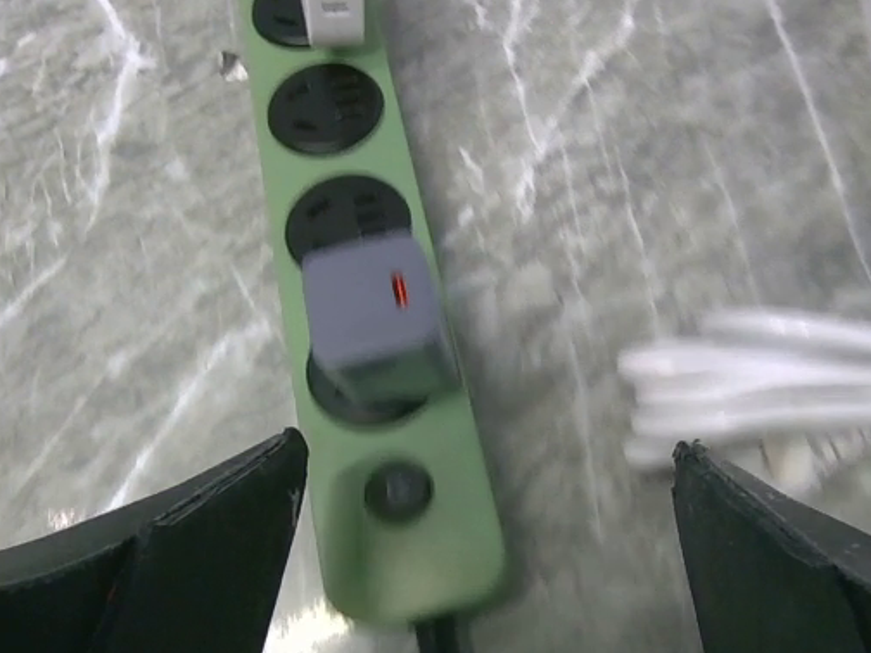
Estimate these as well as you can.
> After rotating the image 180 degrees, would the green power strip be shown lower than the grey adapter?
No.
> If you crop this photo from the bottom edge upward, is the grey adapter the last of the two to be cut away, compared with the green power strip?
Yes.
